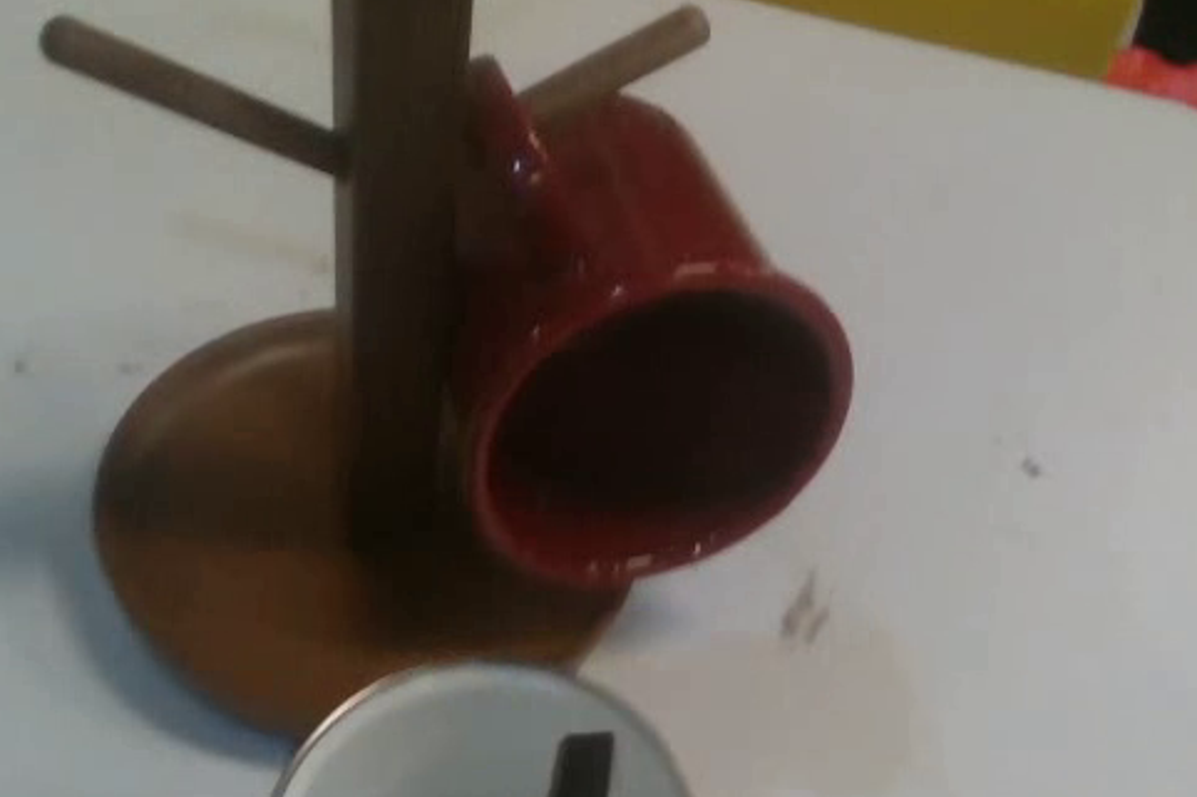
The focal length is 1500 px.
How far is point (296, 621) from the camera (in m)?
0.39
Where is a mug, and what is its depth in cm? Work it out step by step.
Pixel: (651, 386)
Edge pixels: (639, 577), (667, 116)
Apparent size = √((667 - 639)² + (577 - 116)²) = 462 px
Physical size ≈ 11.6 cm
Distance = focal length × physical size / apparent size = 1500 × 11.6 / 462 = 37.7 cm
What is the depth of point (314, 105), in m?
0.55
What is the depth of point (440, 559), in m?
0.41
